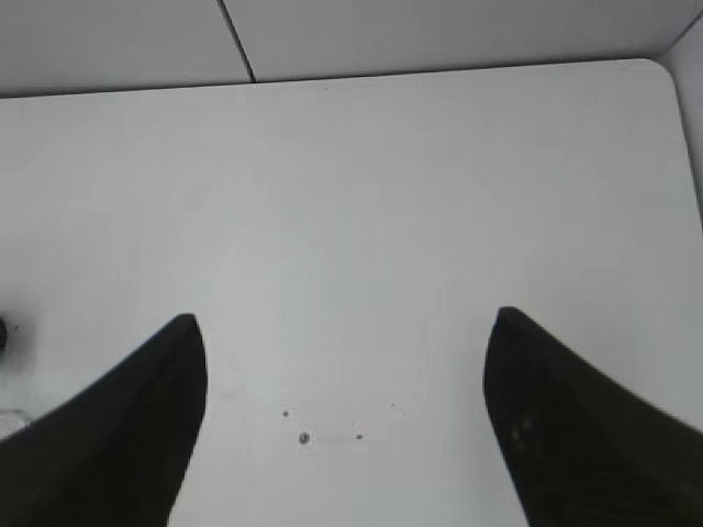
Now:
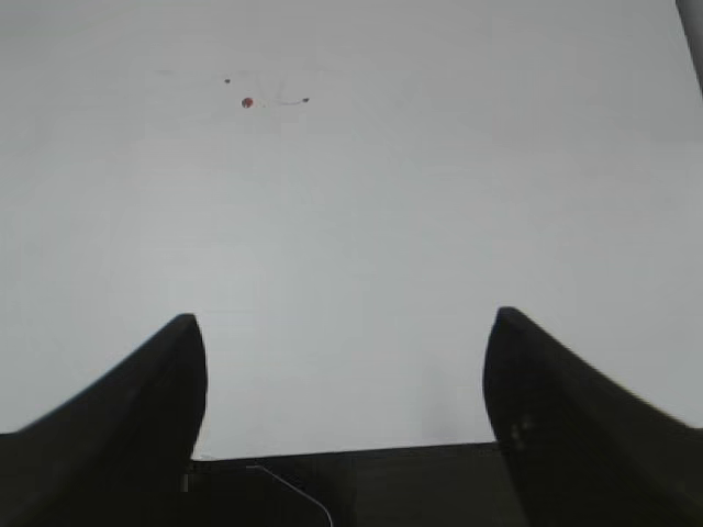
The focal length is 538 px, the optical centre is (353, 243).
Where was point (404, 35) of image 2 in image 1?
[456, 365]
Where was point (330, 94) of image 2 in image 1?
[386, 430]
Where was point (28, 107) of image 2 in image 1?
hidden
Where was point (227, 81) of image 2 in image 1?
[290, 414]
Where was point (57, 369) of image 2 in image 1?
out of view
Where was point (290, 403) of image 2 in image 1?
out of view
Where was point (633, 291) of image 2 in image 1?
out of view
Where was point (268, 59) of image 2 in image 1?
[328, 390]
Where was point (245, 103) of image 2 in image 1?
[307, 438]
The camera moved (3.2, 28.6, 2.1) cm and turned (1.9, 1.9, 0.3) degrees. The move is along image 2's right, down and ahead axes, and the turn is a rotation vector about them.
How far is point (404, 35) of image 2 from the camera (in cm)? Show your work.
In image 1: (456, 365)
Lens distortion: small
Corrected for the turn = (456, 365) rotated by (-1.9, -1.9, -0.3) degrees = (439, 383)
Disparity in y = 383 - 35 = 348 px
Pixels from centre = 383 - 243 = 140 px
Depth = (focal length · move down - pixels from centre · move ahead) / disparity = (538 · 28.6 - 140 · 2.1) / 348 = (15386.8 - 294) / 348 = 15092.8 / 348 = 43.4 cm
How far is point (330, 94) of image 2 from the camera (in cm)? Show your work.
In image 1: (386, 430)
Lens distortion: small
Corrected for the turn = (386, 430) rotated by (-1.9, -1.9, -0.3) degrees = (369, 450)
Disparity in y = 450 - 94 = 356 px
Pixels from centre = 450 - 243 = 207 px
Depth = (focal length · move down - pixels from centre · move ahead) / disparity = (538 · 28.6 - 207 · 2.1) / 356 = (15386.8 - 434.7) / 356 = 14952.1 / 356 = 42.0 cm
